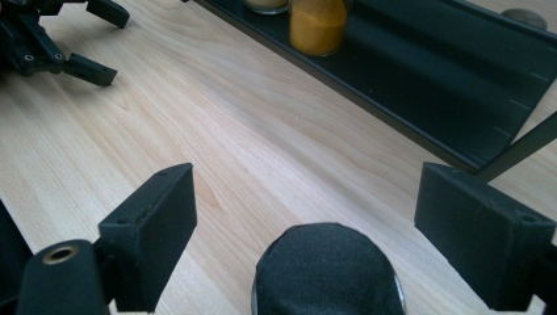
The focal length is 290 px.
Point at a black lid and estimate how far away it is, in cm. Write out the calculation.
Location: (329, 272)
Edge pixels: (256, 269), (393, 269)
Size in the image = 393 - 256 = 137 px
Physical size ≈ 4.7 cm
Distance = focal length × physical size / size in the image = 290 × 4.7 / 137 = 9.9 cm
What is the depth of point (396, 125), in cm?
24.9
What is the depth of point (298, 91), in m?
0.28
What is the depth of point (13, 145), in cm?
25.6
